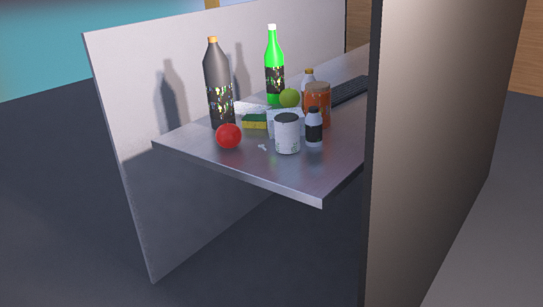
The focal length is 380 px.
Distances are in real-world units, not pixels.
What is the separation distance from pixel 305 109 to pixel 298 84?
51.1 cm

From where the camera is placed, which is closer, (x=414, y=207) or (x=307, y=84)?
(x=414, y=207)

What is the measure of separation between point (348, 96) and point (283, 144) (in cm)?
52.0

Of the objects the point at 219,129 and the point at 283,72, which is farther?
the point at 283,72

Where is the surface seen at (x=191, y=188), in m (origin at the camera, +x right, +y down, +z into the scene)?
(-0.383, 0.168, 1.844)

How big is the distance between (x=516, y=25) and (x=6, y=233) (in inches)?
116.85

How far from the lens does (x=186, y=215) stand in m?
1.856

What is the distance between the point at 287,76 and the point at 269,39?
804 mm

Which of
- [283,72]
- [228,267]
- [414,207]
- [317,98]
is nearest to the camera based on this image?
[414,207]

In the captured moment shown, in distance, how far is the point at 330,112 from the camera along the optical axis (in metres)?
1.272

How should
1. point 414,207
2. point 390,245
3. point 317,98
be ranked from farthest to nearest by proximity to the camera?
point 317,98 → point 414,207 → point 390,245

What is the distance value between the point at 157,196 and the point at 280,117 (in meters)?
0.833

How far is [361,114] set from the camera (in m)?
1.385

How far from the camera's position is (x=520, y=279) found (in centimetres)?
167.3

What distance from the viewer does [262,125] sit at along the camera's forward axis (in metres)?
1.314

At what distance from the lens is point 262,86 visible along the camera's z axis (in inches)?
82.11

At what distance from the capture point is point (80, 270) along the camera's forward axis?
75.10 inches

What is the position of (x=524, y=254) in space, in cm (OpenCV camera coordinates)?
(118.7, 47.7, 180.4)

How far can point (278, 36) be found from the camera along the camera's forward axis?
2093 millimetres

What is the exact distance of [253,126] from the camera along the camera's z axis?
4.350ft

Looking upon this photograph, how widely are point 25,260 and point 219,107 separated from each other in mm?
1494

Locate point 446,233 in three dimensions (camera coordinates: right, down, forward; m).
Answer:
(0.769, 0.353, 1.685)
